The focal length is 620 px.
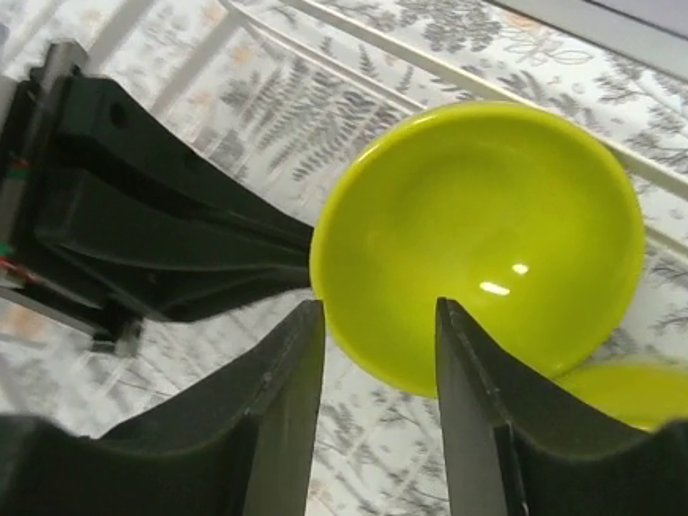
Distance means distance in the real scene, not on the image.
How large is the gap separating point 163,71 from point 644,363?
398mm

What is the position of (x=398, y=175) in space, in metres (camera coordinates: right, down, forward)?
(0.019, -0.029, 0.214)

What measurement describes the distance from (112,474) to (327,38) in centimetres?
40.5

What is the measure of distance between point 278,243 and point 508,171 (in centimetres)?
8.8

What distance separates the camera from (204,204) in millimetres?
215

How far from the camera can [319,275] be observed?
0.690 ft

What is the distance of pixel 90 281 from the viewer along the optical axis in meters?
0.207

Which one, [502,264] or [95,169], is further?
[502,264]

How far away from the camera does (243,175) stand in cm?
40.9

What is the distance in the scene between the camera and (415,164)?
214mm

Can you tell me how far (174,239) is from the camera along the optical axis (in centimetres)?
20.7

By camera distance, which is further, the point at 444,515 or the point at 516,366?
the point at 444,515

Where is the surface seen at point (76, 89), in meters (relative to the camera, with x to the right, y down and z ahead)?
(-0.079, -0.050, 0.186)

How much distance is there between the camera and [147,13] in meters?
0.514

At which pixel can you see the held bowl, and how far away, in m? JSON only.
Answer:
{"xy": [477, 245], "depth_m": 0.238}

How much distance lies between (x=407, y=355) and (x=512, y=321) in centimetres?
4.3

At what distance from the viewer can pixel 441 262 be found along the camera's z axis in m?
0.240

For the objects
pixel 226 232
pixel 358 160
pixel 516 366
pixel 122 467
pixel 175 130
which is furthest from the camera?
pixel 175 130
